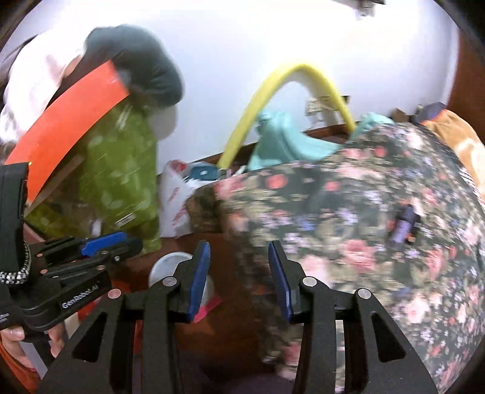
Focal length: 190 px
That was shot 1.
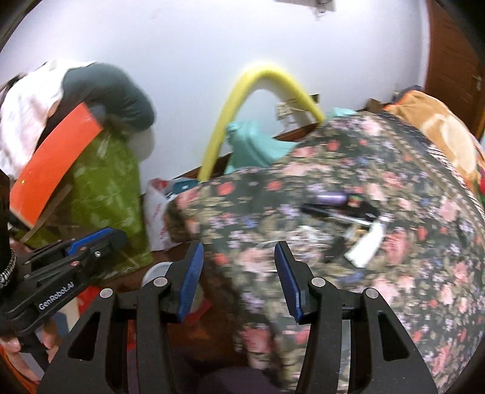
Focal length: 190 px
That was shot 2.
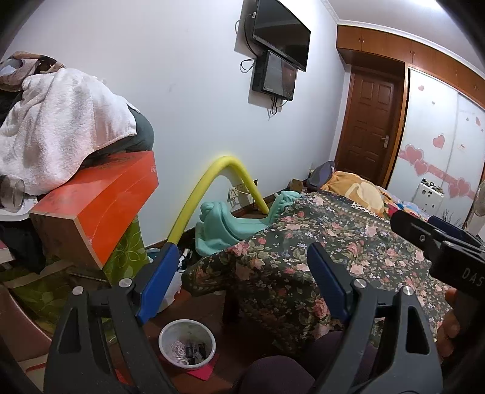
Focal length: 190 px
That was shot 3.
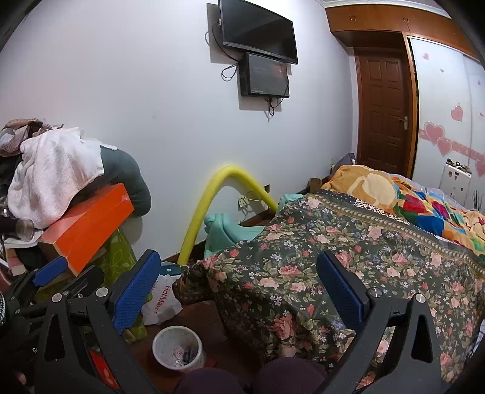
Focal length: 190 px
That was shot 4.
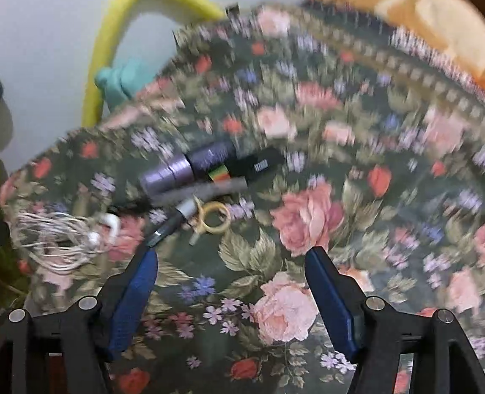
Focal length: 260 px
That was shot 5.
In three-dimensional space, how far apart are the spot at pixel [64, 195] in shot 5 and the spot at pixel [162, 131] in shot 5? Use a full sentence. The vector from the spot at pixel [64, 195] in shot 5 to the spot at pixel [162, 131] in shot 5 has a length of 13.3 cm.
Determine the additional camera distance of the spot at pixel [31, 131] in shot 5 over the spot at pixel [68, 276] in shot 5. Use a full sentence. Compared with the spot at pixel [68, 276] in shot 5, the spot at pixel [31, 131] in shot 5 is farther from the lens by 49.5 cm.
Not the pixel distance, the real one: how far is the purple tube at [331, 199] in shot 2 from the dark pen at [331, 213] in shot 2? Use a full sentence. The straight-line distance between the purple tube at [331, 199] in shot 2 and the dark pen at [331, 213] in shot 2 is 2.2 cm.
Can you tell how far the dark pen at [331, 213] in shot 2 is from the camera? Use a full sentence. The camera sees the dark pen at [331, 213] in shot 2 at a depth of 25.5 cm.
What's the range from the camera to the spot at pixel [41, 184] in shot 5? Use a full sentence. In camera coordinates, the spot at pixel [41, 184] in shot 5 has a depth of 24.7 cm.
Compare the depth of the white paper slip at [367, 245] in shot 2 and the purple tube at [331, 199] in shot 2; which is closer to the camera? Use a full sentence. Of the white paper slip at [367, 245] in shot 2 and the purple tube at [331, 199] in shot 2, the shallower in depth is the white paper slip.
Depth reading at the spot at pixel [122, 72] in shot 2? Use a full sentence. From where the picture was taken, the spot at pixel [122, 72] in shot 2 is about 38.6 cm away.
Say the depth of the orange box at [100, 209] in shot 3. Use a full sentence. The depth of the orange box at [100, 209] in shot 3 is 20.8 cm.
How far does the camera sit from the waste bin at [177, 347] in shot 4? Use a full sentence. The waste bin at [177, 347] in shot 4 appears at a camera distance of 60.6 cm.
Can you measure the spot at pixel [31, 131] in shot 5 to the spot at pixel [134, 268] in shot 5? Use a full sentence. Between the spot at pixel [31, 131] in shot 5 and the spot at pixel [134, 268] in shot 5, the distance is 95.1 cm.
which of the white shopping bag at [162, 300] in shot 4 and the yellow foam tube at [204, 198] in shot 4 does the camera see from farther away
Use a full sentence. Between the white shopping bag at [162, 300] in shot 4 and the yellow foam tube at [204, 198] in shot 4, the object deeper in the scene is the yellow foam tube.
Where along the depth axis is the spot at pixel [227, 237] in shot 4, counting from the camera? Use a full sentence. The spot at pixel [227, 237] in shot 4 has a depth from the camera of 98.5 cm.
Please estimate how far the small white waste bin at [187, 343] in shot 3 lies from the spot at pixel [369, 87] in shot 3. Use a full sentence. The actual distance between the small white waste bin at [187, 343] in shot 3 and the spot at pixel [369, 87] in shot 3 is close to 359.2 cm.
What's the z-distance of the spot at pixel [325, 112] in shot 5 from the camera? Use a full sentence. The spot at pixel [325, 112] in shot 5 lies at roughly 27.8 cm from the camera.
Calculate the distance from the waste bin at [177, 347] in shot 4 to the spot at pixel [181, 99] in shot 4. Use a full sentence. A string stretched from the waste bin at [177, 347] in shot 4 to the spot at pixel [181, 99] in shot 4 would measure 120.6 cm.
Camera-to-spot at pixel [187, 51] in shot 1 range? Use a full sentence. The camera is separated from the spot at pixel [187, 51] in shot 1 by 52.5 cm.
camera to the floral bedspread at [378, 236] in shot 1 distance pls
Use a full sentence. The camera sees the floral bedspread at [378, 236] in shot 1 at a depth of 20.9 cm.
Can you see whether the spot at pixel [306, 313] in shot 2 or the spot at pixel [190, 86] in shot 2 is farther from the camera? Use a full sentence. As for the spot at pixel [306, 313] in shot 2 and the spot at pixel [190, 86] in shot 2, the farther away is the spot at pixel [190, 86] in shot 2.
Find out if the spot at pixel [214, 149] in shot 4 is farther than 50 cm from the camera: yep
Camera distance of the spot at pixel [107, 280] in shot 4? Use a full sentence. The scene depth at the spot at pixel [107, 280] in shot 4 is 42.1 cm.
